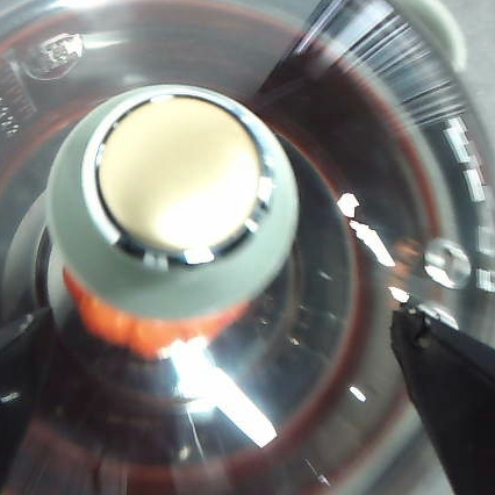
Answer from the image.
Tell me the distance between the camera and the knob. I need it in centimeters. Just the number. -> 13.2
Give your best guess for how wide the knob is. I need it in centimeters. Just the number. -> 7.2
